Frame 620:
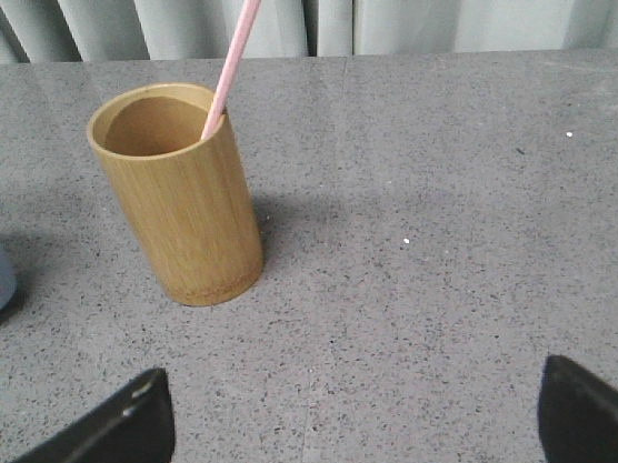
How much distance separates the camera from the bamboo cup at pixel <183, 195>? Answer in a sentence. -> From the look of it, the bamboo cup at pixel <183, 195> is 12.2 inches from the camera.
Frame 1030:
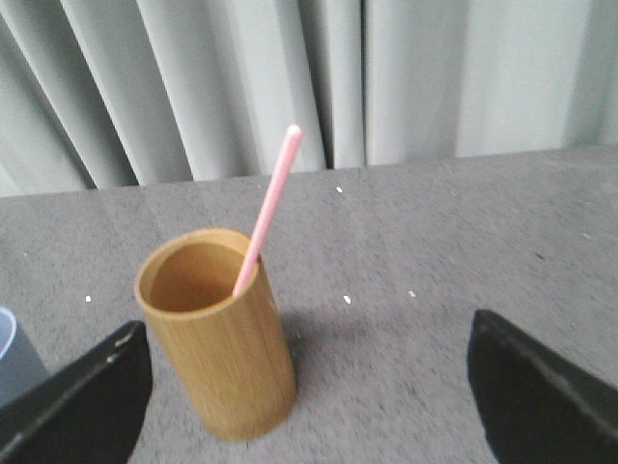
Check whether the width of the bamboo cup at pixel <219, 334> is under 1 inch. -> No
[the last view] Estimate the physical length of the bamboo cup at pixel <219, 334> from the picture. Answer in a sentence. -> The longest measurement of the bamboo cup at pixel <219, 334> is around 5.9 inches.
